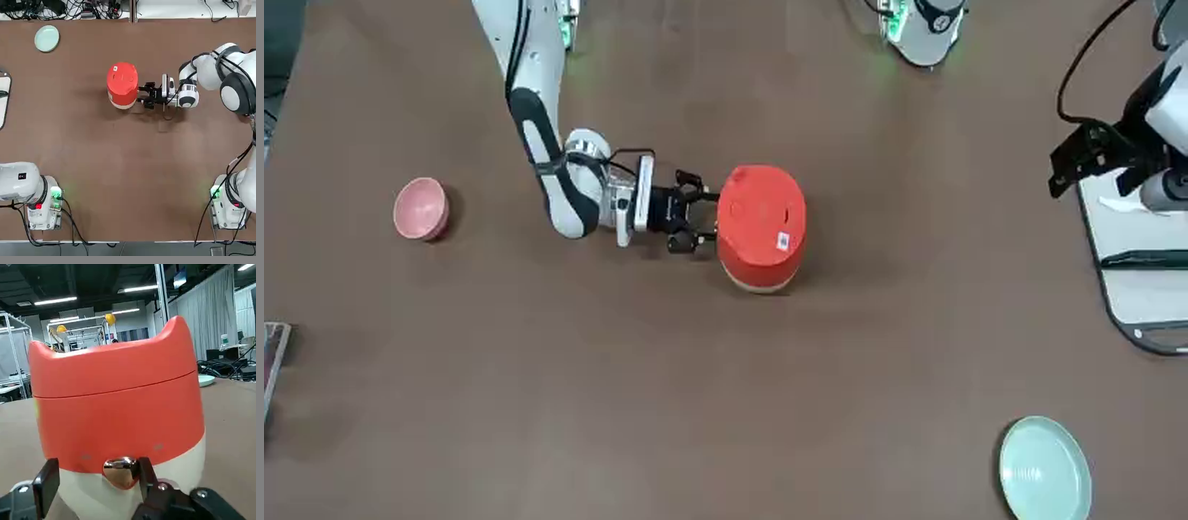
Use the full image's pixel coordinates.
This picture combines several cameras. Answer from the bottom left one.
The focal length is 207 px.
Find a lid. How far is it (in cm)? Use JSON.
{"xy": [116, 365], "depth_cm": 14.3}
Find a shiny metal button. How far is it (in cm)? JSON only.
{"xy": [120, 470], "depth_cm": 15.1}
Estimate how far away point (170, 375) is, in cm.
15.1
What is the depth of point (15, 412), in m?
0.931
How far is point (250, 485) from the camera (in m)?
0.239
